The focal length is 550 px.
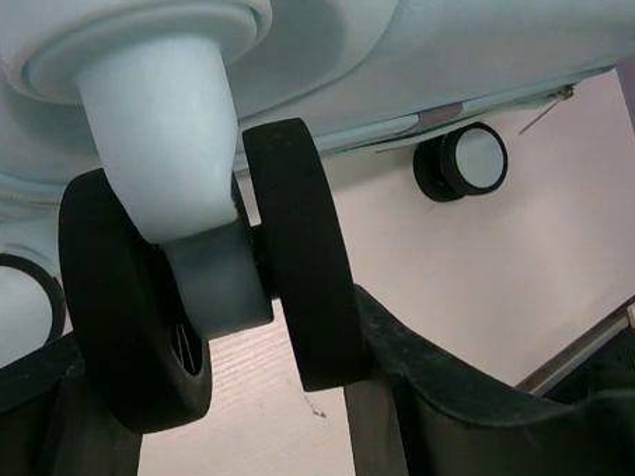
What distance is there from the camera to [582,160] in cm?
61.7

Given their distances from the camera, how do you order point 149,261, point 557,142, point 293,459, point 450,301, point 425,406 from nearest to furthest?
point 425,406, point 149,261, point 293,459, point 450,301, point 557,142

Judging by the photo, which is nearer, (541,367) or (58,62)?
(58,62)

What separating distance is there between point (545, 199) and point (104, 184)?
54.2cm

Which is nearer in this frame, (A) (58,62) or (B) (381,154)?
(A) (58,62)

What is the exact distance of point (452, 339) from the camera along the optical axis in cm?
45.6

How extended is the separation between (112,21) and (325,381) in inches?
2.71

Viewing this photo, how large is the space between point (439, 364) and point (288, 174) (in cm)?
4.1

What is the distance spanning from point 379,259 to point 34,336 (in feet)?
0.833

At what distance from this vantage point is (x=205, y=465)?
316mm

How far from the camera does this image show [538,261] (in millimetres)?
542

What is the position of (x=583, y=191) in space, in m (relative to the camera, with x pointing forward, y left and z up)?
(0.609, -0.284, 0.050)

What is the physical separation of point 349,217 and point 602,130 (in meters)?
0.402

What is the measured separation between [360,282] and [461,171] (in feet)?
0.398

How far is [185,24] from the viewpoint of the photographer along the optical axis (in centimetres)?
8.3

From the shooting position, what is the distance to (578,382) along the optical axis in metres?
0.542

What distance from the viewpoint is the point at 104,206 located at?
0.294 ft

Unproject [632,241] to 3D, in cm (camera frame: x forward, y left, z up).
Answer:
(65.7, -36.1, -0.4)

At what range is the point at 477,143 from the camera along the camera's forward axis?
452mm

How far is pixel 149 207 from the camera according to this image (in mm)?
87

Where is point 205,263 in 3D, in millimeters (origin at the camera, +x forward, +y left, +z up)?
(98, 20, -5)

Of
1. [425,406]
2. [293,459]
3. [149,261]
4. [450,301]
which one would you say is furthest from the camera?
[450,301]
